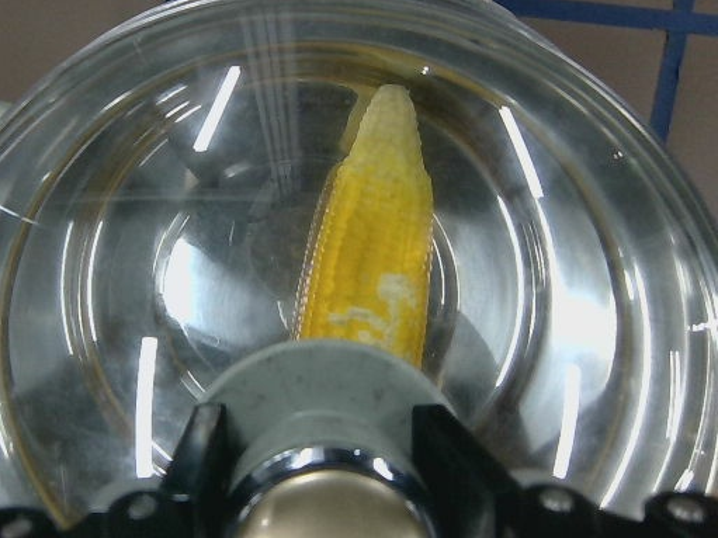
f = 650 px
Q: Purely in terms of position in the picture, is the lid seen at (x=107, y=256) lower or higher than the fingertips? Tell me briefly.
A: The lid seen at (x=107, y=256) is higher in the picture.
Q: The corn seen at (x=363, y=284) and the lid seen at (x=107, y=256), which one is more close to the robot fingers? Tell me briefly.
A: It's the corn that's closer.
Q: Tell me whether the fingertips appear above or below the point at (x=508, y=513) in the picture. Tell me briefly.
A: The fingertips appear above the point at (x=508, y=513) in the picture.
